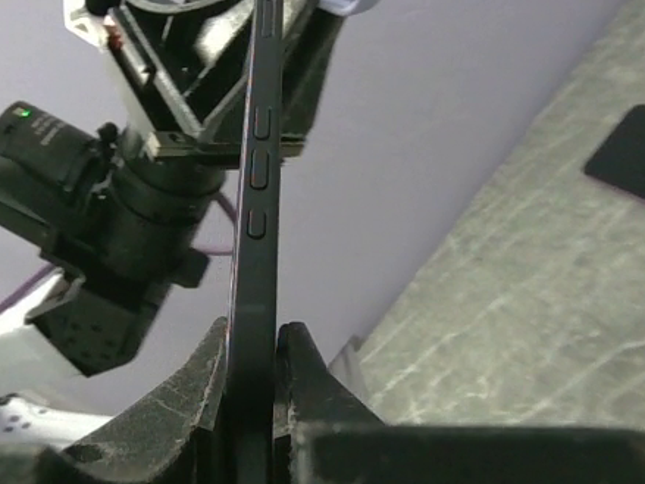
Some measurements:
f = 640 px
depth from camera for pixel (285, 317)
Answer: 781 mm
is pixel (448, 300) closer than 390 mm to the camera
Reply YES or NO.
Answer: NO
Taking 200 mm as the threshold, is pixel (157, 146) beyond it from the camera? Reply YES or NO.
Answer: YES
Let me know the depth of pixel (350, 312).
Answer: 785 mm
